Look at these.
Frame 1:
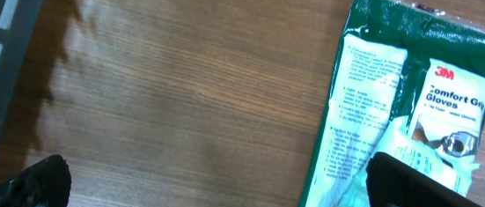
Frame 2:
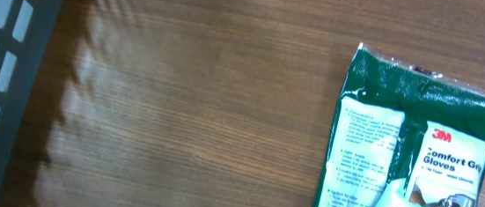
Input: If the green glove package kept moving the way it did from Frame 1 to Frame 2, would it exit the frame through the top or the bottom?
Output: the bottom
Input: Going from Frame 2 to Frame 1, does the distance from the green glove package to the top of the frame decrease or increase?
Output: decrease
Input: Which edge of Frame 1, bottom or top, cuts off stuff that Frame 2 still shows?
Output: top
